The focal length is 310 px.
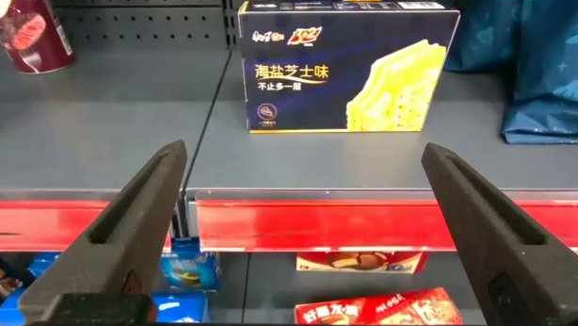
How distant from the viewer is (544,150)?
0.27 m

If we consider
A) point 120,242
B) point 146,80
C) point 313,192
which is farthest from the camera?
point 146,80

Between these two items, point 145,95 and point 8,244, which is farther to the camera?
point 145,95

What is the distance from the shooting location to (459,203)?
9.9 centimetres

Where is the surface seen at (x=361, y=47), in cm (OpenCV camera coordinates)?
(5.7, -9.1, 24.2)

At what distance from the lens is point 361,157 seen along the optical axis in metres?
0.26

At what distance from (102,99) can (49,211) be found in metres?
0.16

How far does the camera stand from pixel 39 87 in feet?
1.19

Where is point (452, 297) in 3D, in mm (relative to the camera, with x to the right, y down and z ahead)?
(318, 261, 600)

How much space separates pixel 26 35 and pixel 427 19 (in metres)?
0.44

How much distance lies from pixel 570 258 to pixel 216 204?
0.20 m

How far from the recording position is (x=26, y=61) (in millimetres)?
375

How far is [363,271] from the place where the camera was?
2.085 ft

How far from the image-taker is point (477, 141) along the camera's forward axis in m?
0.28

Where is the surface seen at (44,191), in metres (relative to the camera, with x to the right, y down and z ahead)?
(-0.185, 0.022, 0.230)

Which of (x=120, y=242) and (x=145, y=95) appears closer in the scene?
(x=120, y=242)

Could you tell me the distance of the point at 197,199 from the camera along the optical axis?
9.17 inches

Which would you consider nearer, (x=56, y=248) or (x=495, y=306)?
(x=495, y=306)

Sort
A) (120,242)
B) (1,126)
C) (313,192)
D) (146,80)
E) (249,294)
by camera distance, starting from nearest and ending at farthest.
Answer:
(120,242), (313,192), (1,126), (146,80), (249,294)

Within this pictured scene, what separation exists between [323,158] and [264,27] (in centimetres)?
11.4

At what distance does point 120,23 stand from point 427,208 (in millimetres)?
472

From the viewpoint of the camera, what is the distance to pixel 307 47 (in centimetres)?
24.2

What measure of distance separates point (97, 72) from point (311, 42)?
0.31 metres
